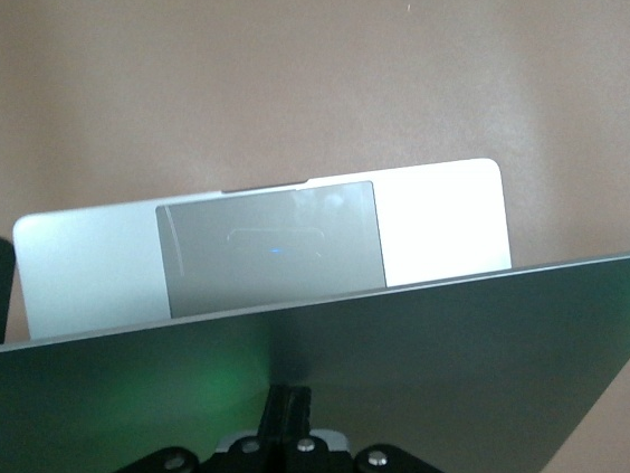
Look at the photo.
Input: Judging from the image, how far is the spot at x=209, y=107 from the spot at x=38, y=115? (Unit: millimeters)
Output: about 105 mm
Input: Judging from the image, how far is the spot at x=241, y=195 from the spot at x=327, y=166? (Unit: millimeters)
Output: about 58 mm
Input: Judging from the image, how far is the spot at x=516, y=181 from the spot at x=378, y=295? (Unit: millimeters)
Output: about 194 mm
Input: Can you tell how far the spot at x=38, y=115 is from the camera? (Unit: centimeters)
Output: about 26.8 cm
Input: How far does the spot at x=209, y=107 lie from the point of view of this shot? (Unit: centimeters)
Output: about 27.6 cm
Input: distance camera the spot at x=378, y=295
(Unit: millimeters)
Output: about 143 mm
